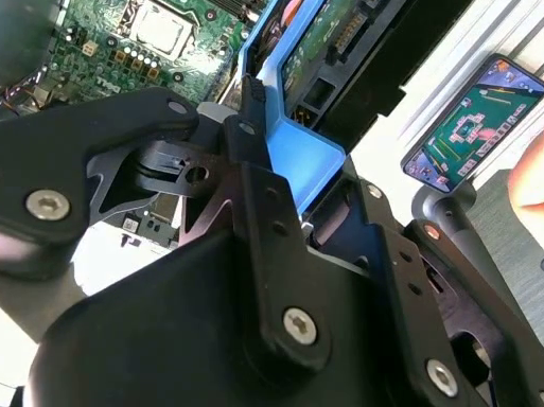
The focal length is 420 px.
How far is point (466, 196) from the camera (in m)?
0.52
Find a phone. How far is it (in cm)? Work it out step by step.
Pixel: (499, 94)
Opposite edges: (421, 182), (523, 69)
Size in pixels = √((523 - 421)² + (182 - 69)²) = 152 px
Real size ≈ 16.3 cm
Distance from the camera = focal length · real size / size in pixels = 420 · 16.3 / 152 = 45.0 cm
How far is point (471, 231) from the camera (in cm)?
48.0
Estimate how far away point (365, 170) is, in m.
0.52
